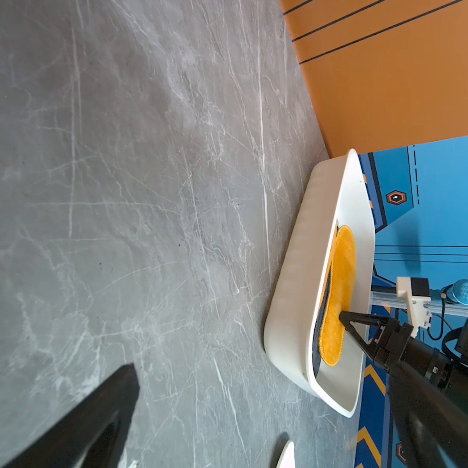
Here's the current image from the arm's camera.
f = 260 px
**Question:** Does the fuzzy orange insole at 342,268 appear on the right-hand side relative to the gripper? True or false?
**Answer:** True.

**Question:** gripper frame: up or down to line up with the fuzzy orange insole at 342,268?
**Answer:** down

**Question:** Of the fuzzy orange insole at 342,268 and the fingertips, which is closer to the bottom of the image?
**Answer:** The fingertips.

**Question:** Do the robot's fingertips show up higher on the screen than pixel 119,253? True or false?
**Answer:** False.

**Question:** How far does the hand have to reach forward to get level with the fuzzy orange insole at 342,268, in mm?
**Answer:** 322

